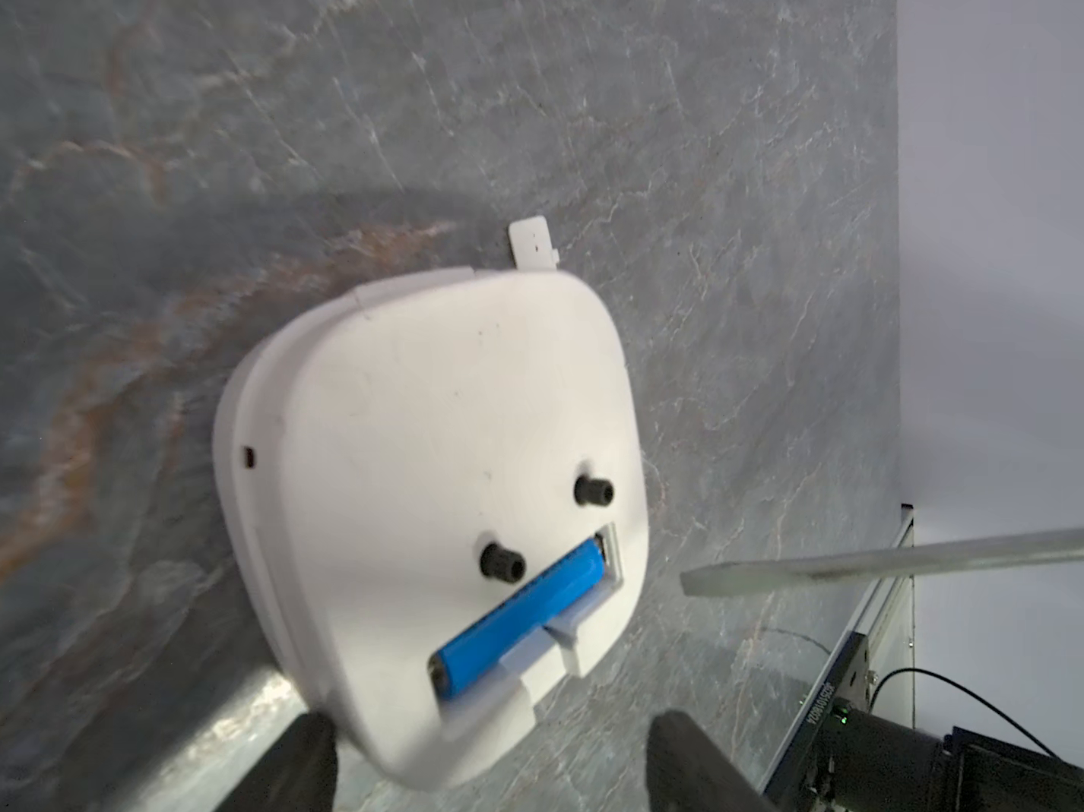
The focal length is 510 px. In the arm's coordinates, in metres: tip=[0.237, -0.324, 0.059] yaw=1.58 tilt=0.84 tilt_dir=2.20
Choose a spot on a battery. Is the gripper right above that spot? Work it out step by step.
Battery: pixel (518, 623)
Going straight down, the gripper lands at: (462, 725)
Offset right in the picture ≈ 0.015 m
Offset up in the picture ≈ 0.015 m
Picture right, in the arm's axes = (cos(yaw), sin(yaw)) = (cos(1.58), sin(1.58)) = (-0.009, 1.000)
Picture up, in the arm's axes = (-sin(yaw), cos(yaw)) = (-1.000, -0.009)
Move = offset right × picture right + offset up × picture up = 0.015 × (-0.009, 1.000) + 0.015 × (-1.000, -0.009) = (-0.015, 0.015) m
Target = tip + move = (0.237, -0.324) + (-0.015, 0.015) = (0.222, -0.309) m
Distance to move = √((-0.015)² + 0.015²) = 0.021 m
Lined up (within 0.02 m)? 0.021 ≥ 0.02, so no
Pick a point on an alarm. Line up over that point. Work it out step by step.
Alarm: pixel (442, 442)
Going straight down, the gripper lands at: (462, 725)
Offset right in the picture ≈ -0.007 m
Offset up in the picture ≈ 0.051 m
Picture right, in the arm's axes = (cos(yaw), sin(yaw)) = (cos(1.58), sin(1.58)) = (-0.009, 1.000)
Picture up, in the arm's axes = (-sin(yaw), cos(yaw)) = (-1.000, -0.009)
Move = offset right × picture right + offset up × picture up = -0.007 × (-0.009, 1.000) + 0.051 × (-1.000, -0.009) = (-0.051, -0.007) m
Target = tip + move = (0.237, -0.324) + (-0.051, -0.007) = (0.186, -0.331) m
Distance to move = √((-0.051)² + (-0.007)²) = 0.051 m
Already lined up (within 0.02 m)? 0.051 ≥ 0.02, so no
